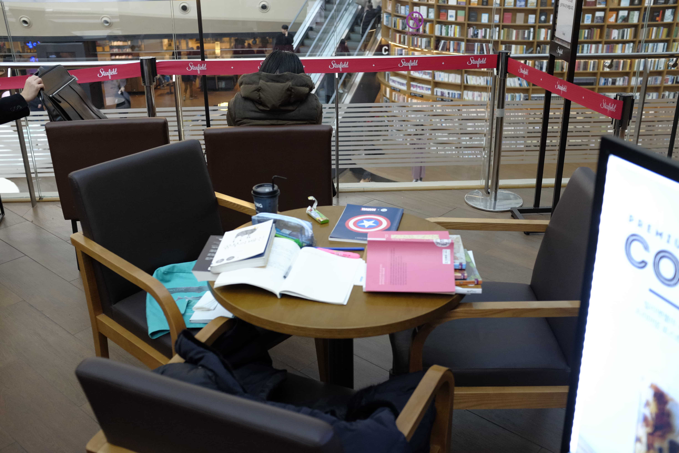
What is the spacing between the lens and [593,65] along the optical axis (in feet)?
19.7

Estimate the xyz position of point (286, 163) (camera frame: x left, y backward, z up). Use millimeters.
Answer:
(254, -2625, 305)

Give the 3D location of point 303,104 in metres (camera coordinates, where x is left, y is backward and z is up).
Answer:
(0.18, -2.69, 0.60)

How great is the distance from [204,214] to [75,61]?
2.65m

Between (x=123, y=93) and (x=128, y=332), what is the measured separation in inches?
116

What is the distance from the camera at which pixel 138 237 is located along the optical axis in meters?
1.87

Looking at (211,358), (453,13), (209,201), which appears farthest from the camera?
(453,13)

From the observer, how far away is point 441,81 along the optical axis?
4.69 meters

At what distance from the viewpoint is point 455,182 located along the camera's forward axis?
13.9 feet

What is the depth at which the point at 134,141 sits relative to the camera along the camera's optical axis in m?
2.74

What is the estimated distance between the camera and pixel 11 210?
3.80 m

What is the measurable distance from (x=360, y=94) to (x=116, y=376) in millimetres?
3548

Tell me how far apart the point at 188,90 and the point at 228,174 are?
5.79 ft

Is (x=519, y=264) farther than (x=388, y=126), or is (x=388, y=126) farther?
(x=388, y=126)

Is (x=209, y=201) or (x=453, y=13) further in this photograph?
(x=453, y=13)

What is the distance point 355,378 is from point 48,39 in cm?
442

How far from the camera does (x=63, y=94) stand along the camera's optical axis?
285 centimetres

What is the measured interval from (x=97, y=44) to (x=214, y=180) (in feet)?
10.9

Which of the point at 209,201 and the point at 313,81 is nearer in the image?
the point at 209,201

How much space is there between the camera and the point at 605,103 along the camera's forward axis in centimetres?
291

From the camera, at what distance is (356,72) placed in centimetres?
393

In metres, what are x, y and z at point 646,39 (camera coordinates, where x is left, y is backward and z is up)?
(-3.59, -6.34, 2.19)

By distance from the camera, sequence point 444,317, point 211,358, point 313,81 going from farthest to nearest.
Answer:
point 313,81
point 444,317
point 211,358
